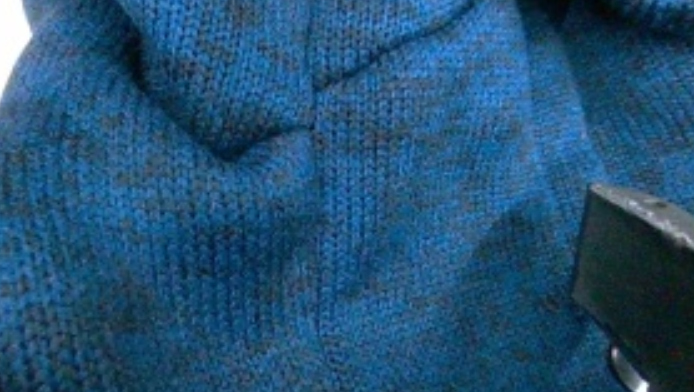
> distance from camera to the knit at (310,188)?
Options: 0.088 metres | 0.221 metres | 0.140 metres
0.088 metres
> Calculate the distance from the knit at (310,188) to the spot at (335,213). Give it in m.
0.007 metres
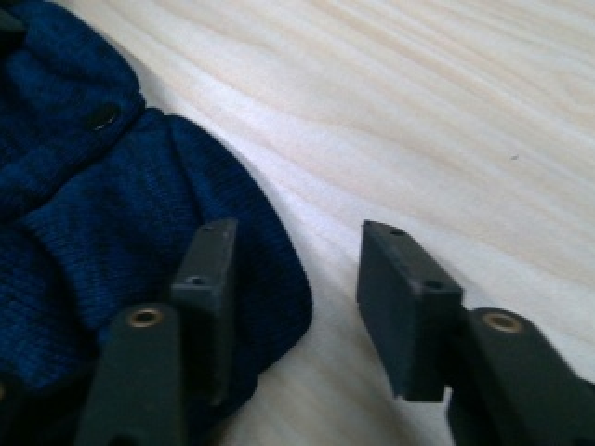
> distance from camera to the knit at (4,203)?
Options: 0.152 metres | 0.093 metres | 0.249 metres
0.093 metres
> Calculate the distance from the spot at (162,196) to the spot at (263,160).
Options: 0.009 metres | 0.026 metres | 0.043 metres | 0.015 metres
0.043 metres
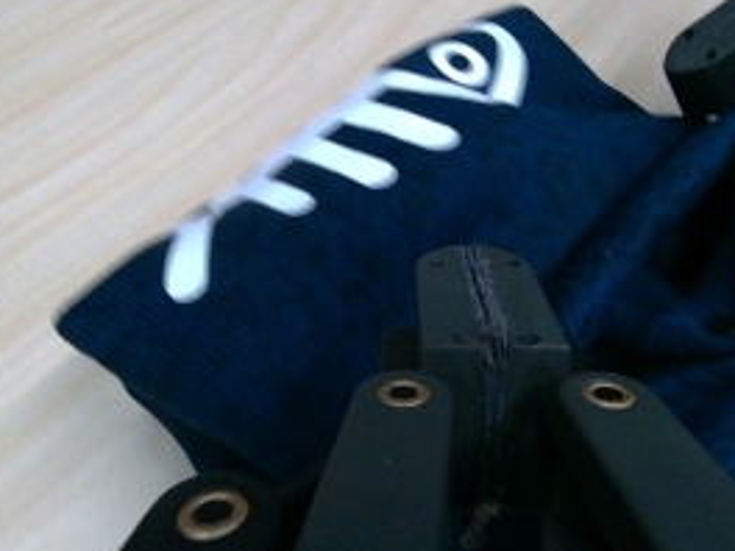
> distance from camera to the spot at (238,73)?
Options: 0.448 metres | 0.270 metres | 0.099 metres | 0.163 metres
0.270 metres
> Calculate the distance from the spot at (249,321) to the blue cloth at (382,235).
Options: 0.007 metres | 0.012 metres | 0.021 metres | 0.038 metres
0.038 metres
